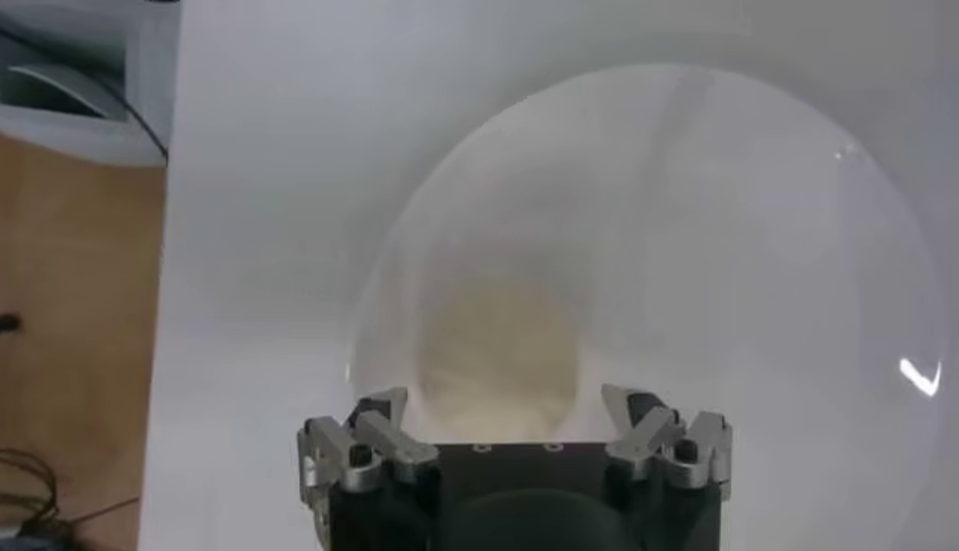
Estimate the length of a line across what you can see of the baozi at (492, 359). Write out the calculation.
Actual size ≈ 8.0 cm
Edges: (420, 359), (577, 359)
Size in pixels = 577 - 420 = 157 px
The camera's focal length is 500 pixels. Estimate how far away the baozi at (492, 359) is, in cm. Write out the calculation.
Distance = focal length * actual size / size in pixels = 500 * 8.0 / 157 = 25.5 cm
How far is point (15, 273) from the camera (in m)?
0.884
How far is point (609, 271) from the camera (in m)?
0.254
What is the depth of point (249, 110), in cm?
23.2
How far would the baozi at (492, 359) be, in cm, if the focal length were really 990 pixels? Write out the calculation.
Distance = focal length * actual size / size in pixels = 990 * 8.0 / 157 = 50.4 cm
